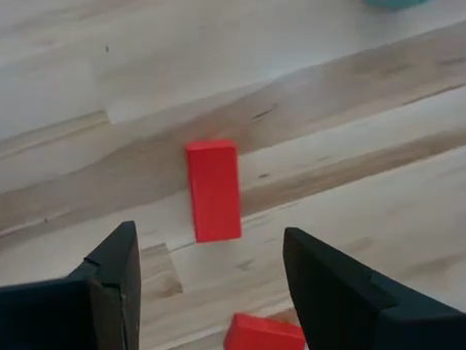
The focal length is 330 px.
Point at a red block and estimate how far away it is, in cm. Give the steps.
Location: (264, 341)
Opposite edges: (227, 333), (303, 349)
Apparent size = sqrt((303 - 227)^2 + (349 - 333)^2) = 78 px
Actual size ≈ 6.3 cm
Depth = focal length * actual size / apparent size = 330 * 6.3 / 78 = 26.7 cm
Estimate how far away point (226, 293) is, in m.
0.257
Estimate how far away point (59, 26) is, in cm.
19.4
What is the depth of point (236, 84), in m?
0.216
